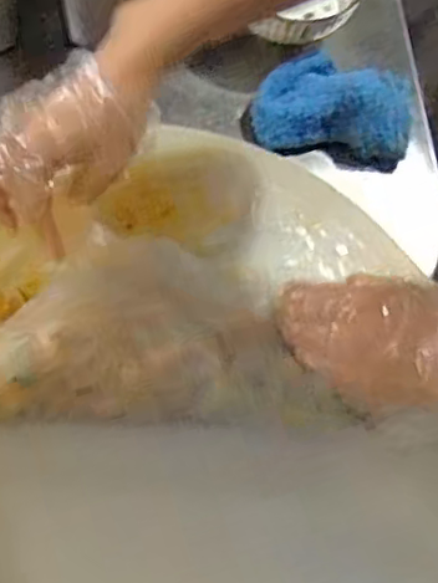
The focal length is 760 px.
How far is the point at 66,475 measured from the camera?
49.4 centimetres

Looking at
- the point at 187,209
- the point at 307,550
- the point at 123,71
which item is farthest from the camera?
the point at 187,209

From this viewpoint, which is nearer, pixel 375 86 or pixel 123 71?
pixel 123 71

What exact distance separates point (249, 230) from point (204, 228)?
1.32 inches

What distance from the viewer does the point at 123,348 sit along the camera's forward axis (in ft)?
1.514

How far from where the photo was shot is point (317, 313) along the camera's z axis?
0.467 metres

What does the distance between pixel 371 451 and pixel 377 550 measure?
2.29 inches

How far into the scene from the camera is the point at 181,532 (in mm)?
501

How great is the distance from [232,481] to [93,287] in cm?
15.4

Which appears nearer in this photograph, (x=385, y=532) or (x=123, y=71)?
(x=123, y=71)

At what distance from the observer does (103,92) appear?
0.432 m

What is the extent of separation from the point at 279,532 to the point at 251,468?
41 millimetres

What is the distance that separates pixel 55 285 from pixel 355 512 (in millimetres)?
240

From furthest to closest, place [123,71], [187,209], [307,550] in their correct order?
[187,209], [307,550], [123,71]

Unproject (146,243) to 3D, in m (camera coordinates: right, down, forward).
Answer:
(-0.054, -0.036, 0.553)

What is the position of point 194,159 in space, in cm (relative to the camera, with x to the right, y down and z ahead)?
(-2.0, -10.6, 59.8)

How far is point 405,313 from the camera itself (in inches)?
17.61

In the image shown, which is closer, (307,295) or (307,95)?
(307,295)

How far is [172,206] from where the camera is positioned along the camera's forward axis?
0.575m

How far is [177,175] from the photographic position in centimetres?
58.7

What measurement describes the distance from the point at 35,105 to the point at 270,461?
27.6cm

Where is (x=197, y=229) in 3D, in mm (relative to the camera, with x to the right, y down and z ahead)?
(-17, -48, 571)

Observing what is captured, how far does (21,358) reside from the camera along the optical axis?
46.1cm
